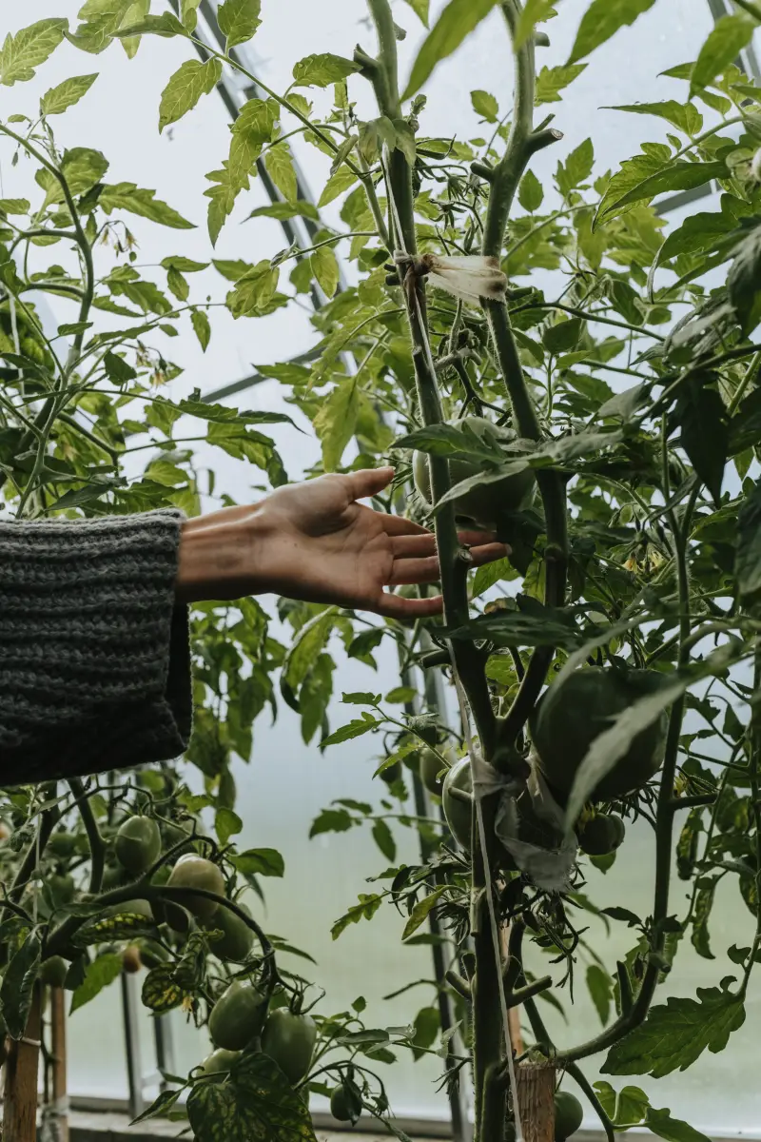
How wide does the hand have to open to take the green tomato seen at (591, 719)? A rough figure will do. 0.09 metres
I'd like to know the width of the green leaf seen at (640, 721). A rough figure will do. 0.05 metres
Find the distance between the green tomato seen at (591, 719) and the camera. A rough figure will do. 1.09 metres
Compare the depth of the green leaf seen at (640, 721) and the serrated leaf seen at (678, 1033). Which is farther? The serrated leaf
